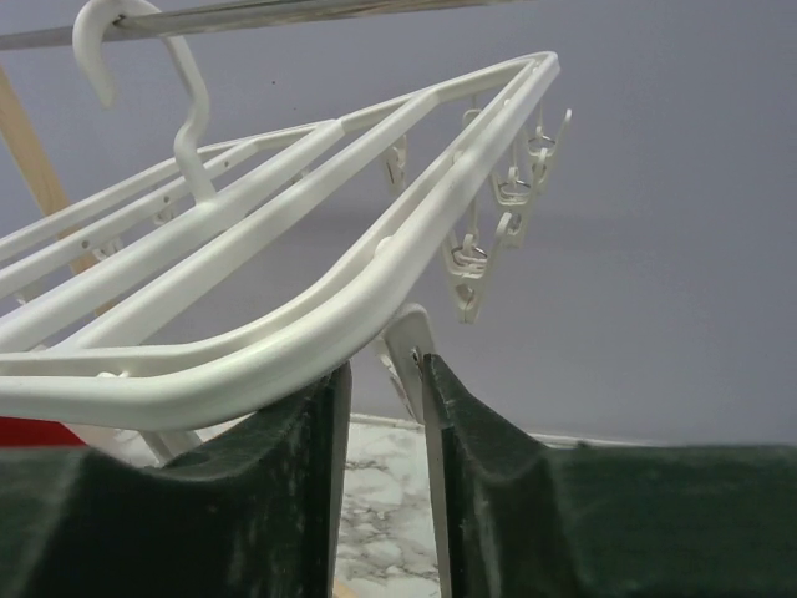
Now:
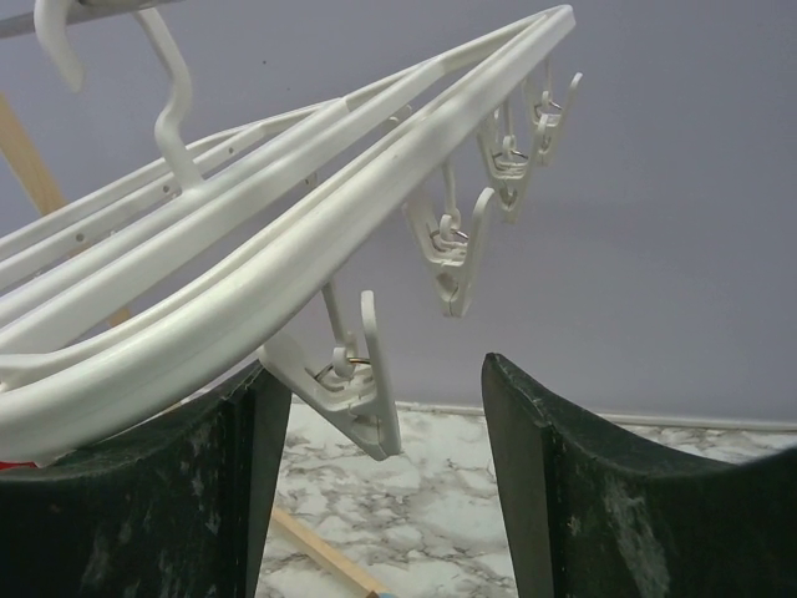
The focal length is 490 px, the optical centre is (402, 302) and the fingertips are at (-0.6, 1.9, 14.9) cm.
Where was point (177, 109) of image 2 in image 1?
[195, 125]
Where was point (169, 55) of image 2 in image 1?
[195, 76]
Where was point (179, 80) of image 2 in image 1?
[199, 99]
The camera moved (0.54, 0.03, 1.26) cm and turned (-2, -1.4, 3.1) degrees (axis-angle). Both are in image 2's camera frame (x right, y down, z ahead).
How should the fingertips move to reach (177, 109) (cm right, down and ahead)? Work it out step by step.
In image 1: (195, 125)
Lens distortion: small
Corrected for the turn = (195, 125) rotated by (2, 1.4, -3.1) degrees = (197, 119)
Parallax in x = 197 - 177 = 20 px
Pixels from centre = 197 - 402 = -205 px
Depth = (focal length · move right - pixels from centre · move ahead) / parallax = (490 · 0.54 - (-205) · 1.26) / 20 = (264.6 - (-258.3)) / 20 = 522.9 / 20 = 26.1 cm
Right of the camera ≈ -12.1 cm
Down from the camera ≈ -10.4 cm
Offset = (right, down, depth) - fingertips = (-12.1, -10.4, 26.1) - (-0.6, 1.9, 14.9) = (-11.5, -12.3, 11.2) cm
Is that point where the fingertips would close? no
